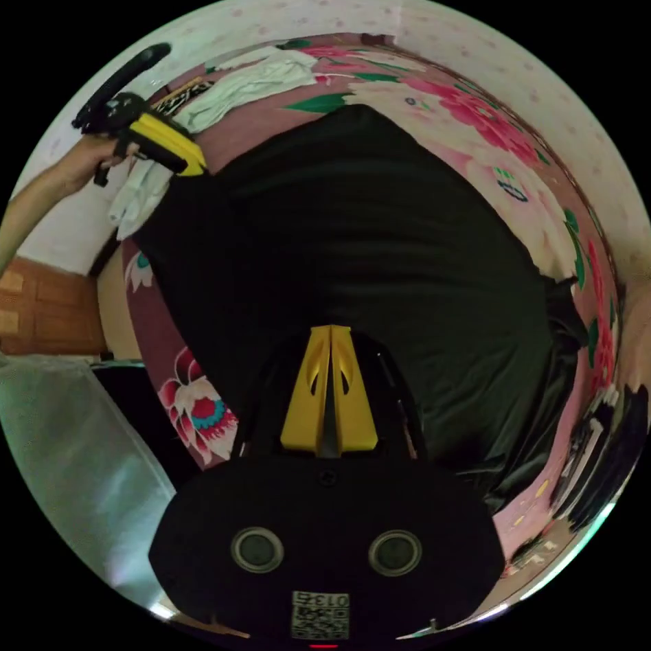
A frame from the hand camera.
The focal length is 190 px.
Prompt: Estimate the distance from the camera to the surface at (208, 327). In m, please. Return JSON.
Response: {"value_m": 0.174}

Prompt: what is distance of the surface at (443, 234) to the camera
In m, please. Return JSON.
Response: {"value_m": 0.173}

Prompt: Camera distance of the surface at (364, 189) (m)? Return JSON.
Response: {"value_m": 0.177}

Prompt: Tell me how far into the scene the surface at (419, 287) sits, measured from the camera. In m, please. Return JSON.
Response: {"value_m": 0.168}

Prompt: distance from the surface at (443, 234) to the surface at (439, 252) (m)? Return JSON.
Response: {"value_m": 0.025}

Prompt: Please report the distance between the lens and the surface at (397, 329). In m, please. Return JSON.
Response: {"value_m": 0.166}

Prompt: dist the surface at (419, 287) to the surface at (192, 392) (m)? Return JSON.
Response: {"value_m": 0.258}

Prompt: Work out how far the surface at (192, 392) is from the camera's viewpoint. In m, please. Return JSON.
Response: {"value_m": 0.172}

